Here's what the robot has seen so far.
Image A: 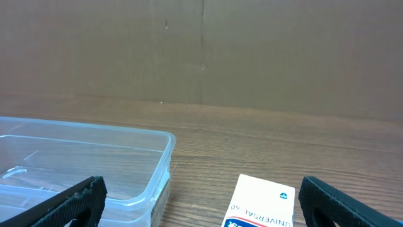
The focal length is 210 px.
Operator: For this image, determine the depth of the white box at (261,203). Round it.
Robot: ~26 cm
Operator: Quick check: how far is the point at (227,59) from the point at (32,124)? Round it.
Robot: ~46 cm
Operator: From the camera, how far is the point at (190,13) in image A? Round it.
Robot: ~53 cm
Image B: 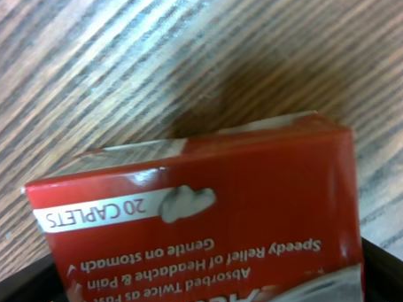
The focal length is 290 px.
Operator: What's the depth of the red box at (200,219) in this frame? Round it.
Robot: ~6 cm
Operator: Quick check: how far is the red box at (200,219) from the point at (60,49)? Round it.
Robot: ~6 cm
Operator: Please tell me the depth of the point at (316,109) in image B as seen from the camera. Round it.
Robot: ~8 cm
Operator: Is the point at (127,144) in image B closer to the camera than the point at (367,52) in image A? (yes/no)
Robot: yes
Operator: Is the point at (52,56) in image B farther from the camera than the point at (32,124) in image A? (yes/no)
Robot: no
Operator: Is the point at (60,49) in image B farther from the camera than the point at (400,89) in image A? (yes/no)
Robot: no
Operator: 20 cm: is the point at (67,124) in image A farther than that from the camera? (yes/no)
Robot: yes
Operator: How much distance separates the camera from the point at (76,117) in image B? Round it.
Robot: ~9 cm
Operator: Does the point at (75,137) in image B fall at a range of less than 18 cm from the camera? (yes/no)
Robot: yes
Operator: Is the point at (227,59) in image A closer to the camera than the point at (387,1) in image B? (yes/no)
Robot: no
